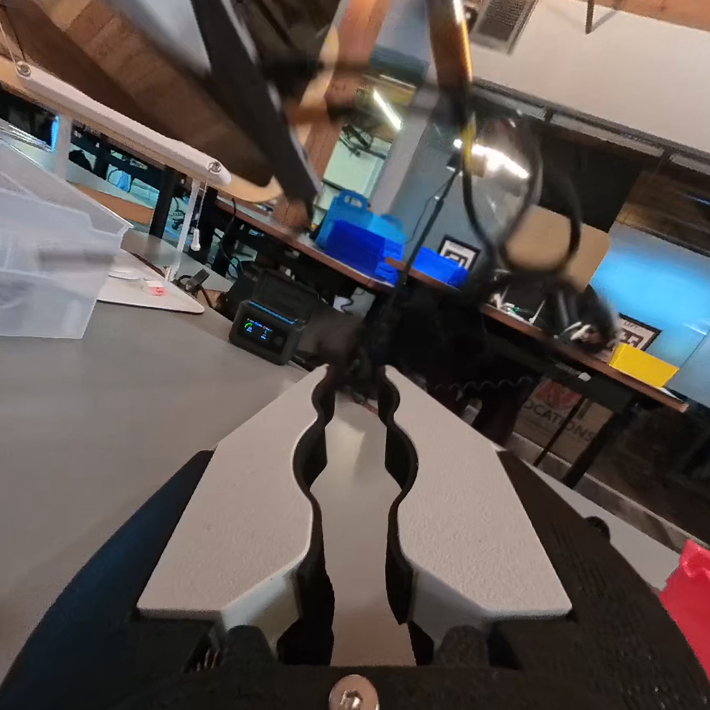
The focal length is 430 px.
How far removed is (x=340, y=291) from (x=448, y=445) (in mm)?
1909

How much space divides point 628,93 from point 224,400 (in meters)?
4.12

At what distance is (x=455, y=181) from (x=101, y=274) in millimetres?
3791

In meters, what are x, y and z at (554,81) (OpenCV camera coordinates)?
(1.532, -2.057, 3.577)

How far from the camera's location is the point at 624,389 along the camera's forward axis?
4.907 feet

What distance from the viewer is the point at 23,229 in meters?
0.28

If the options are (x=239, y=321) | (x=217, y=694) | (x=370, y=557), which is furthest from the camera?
(x=239, y=321)

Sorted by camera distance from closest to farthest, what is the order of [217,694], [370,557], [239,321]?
[217,694]
[370,557]
[239,321]

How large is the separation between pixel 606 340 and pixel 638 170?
0.66 meters

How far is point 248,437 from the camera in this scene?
99 millimetres

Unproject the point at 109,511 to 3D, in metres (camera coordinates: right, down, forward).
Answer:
(-0.122, 0.079, 0.203)

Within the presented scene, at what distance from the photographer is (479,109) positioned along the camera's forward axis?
12.451 feet

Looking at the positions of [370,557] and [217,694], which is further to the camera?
[370,557]

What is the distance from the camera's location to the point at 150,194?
2605 millimetres

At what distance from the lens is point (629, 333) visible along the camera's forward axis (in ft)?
7.82

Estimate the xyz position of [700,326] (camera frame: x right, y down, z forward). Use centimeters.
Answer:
(257.8, -17.7, 322.0)

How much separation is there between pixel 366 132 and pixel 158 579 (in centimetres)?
454.1

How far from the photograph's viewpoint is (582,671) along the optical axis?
5.1 cm

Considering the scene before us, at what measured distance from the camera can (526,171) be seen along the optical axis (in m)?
1.57

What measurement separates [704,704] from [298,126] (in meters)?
0.52

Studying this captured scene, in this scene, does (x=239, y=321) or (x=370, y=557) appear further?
(x=239, y=321)

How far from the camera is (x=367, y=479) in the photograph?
34.6cm
